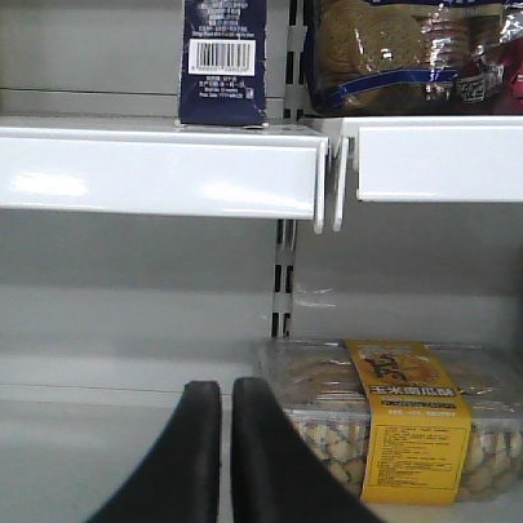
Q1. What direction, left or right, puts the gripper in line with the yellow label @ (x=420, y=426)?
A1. From what I can see, right.

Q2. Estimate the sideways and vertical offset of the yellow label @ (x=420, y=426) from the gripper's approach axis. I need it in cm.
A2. The gripper should go 15.0 centimetres right and 21.0 centimetres down.

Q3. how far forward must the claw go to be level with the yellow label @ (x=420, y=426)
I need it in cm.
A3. Close to 29.9 centimetres.

